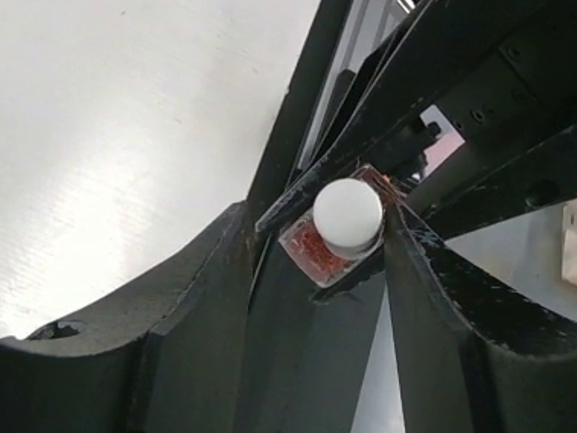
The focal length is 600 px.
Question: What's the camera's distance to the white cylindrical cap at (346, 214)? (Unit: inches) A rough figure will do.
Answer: Around 5in

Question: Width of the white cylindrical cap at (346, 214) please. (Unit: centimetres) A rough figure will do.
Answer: Around 2cm

